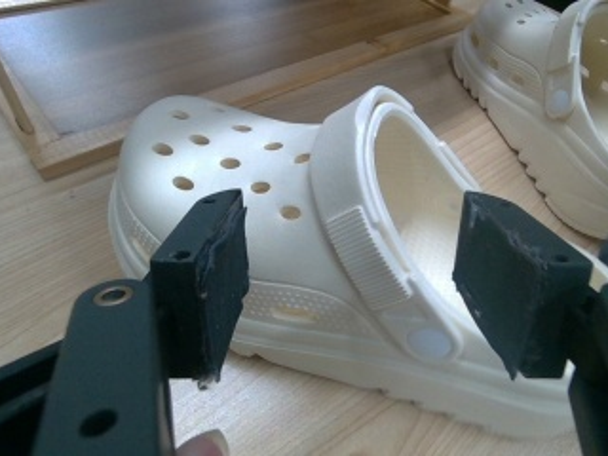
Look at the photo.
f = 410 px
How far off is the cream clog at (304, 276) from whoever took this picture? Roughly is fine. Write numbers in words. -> Sixteen centimetres.
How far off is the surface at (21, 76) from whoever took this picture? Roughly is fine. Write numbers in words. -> Thirty-one centimetres.
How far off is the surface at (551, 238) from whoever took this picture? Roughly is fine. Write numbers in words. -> Eight centimetres.
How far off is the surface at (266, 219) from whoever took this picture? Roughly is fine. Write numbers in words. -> Seventeen centimetres.
